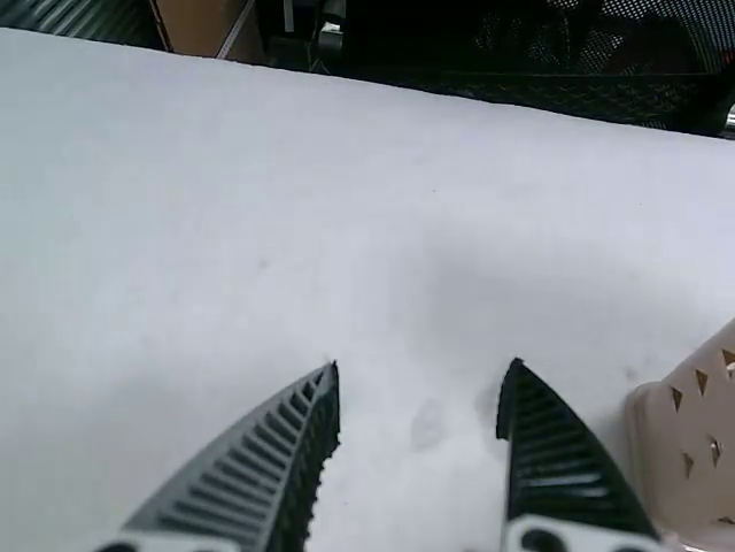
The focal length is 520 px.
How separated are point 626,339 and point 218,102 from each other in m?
0.270

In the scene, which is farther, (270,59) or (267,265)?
(270,59)

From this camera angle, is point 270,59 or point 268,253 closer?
point 268,253

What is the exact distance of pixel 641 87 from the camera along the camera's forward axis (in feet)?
1.769

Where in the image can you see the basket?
[699, 437]

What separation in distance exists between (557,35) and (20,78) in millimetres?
453

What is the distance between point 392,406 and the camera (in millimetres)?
222

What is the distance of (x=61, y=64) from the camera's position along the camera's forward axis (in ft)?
1.089

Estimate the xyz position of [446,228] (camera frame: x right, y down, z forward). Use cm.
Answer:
(4.4, -2.7, 28.5)

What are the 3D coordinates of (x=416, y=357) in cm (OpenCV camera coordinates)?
(2.3, 3.7, 23.7)

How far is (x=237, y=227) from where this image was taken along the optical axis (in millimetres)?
270

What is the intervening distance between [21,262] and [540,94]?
495 millimetres

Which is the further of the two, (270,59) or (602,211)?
(270,59)

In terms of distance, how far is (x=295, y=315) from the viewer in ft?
0.797

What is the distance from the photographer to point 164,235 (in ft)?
0.860

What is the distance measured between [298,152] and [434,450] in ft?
0.611

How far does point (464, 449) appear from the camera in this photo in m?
0.214

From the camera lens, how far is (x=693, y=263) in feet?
0.942
